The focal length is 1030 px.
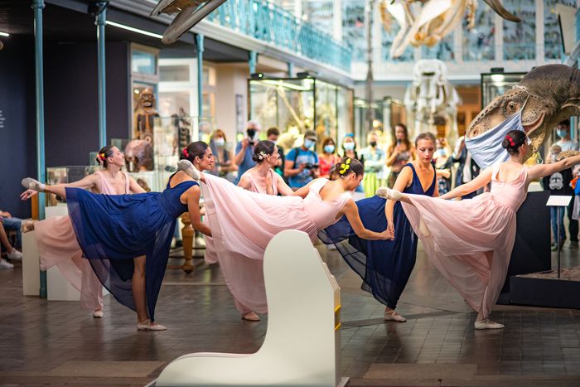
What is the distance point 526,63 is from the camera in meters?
42.5

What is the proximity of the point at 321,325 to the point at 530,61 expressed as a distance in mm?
37606

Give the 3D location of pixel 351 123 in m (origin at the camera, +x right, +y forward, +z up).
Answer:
(1.66, 27.73, 1.87)

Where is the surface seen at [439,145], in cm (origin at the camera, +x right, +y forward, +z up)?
(300, 2072, 97)

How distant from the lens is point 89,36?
700 inches

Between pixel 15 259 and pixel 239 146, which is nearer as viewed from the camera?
pixel 15 259

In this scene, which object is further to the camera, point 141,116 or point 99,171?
point 141,116

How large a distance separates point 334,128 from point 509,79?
629 centimetres

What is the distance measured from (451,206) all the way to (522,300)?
1.73m

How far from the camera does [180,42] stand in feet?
63.5

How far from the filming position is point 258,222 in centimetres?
883

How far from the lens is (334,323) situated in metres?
6.55

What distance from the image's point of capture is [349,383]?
7.03 m

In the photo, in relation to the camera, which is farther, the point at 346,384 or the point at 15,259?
the point at 15,259

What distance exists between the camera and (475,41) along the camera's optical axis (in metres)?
44.0

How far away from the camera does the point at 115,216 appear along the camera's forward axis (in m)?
9.19

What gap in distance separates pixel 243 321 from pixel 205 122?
777 cm

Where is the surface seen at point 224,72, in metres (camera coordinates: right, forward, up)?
(-1.64, 25.95, 3.04)

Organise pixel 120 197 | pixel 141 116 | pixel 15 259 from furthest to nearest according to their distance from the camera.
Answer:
pixel 141 116 > pixel 15 259 > pixel 120 197

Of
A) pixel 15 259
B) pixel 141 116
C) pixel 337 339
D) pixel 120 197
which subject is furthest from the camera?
pixel 141 116

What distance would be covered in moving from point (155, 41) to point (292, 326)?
13.3m

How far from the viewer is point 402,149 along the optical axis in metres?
16.9

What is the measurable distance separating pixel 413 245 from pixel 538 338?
153cm
